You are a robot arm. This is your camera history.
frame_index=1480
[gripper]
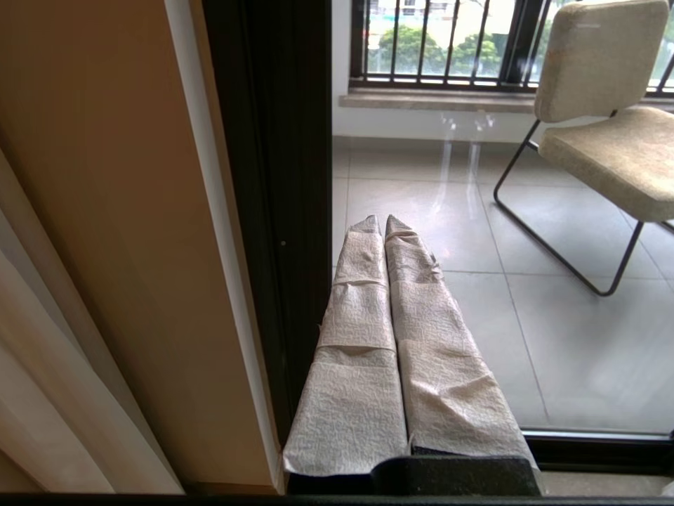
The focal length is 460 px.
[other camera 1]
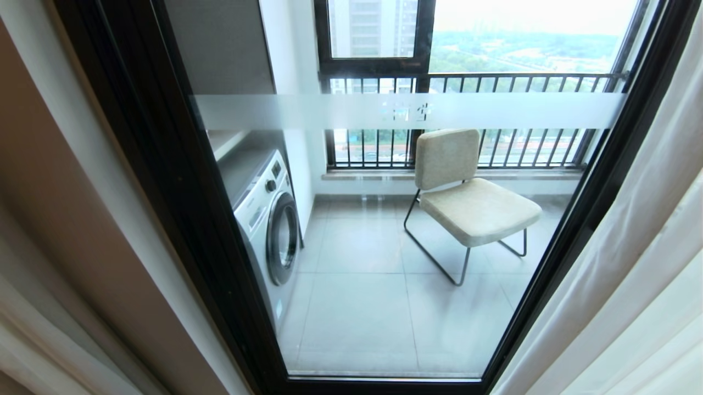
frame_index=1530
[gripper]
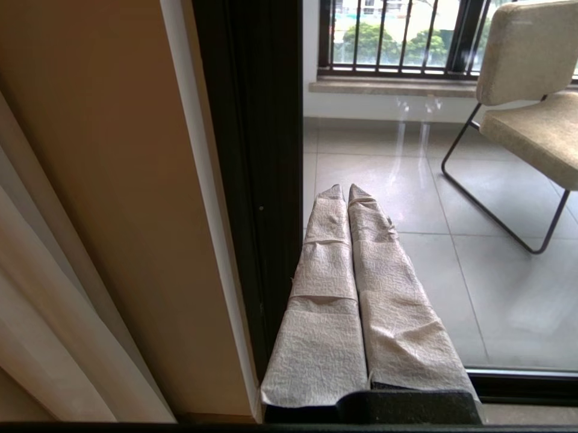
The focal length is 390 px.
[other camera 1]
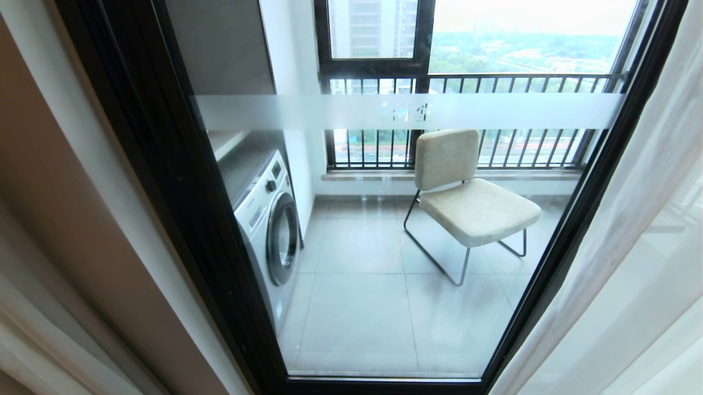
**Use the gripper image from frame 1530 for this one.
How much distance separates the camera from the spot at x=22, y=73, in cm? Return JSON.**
{"answer_cm": 42.5}

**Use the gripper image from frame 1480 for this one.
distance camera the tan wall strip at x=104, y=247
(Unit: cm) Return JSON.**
{"answer_cm": 53.2}

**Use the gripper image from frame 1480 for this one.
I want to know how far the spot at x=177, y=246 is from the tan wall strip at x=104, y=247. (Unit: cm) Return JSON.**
{"answer_cm": 8.4}

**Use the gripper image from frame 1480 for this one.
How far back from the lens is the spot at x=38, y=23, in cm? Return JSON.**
{"answer_cm": 37.7}

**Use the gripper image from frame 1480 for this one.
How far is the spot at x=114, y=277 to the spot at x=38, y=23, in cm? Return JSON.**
{"answer_cm": 28.9}

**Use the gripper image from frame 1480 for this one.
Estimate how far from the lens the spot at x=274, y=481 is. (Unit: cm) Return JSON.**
{"answer_cm": 97.9}

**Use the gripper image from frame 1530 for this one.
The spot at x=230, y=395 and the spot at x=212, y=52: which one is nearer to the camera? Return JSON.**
{"answer": "spot at x=212, y=52"}

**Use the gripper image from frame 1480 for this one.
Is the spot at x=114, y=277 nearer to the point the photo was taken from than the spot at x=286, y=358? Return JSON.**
{"answer": true}

